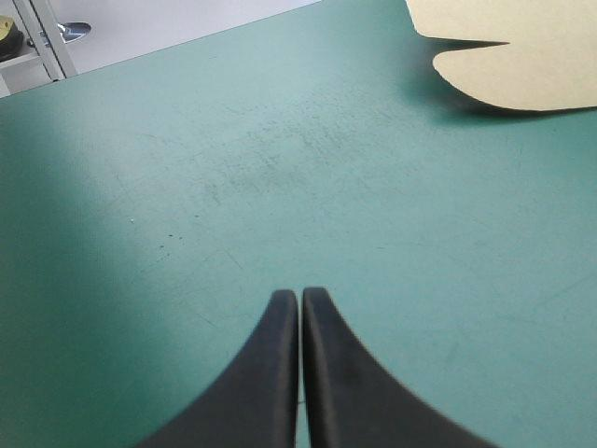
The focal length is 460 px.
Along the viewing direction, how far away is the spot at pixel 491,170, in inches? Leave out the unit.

16.7

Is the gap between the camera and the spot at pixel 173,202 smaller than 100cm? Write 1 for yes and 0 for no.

1

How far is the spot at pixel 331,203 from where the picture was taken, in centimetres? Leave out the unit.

41.7

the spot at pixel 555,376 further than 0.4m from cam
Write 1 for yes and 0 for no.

0

